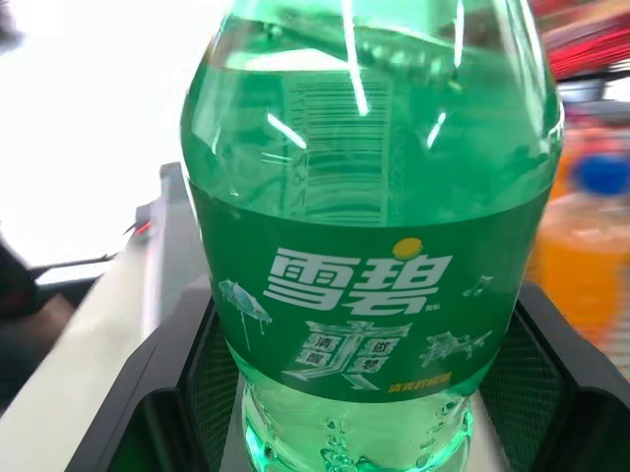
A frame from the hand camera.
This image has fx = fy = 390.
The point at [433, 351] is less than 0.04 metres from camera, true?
No
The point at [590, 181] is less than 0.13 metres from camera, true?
No
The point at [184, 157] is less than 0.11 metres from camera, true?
Yes
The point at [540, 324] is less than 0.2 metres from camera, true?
Yes
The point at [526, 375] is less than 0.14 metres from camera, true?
Yes
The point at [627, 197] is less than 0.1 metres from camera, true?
No
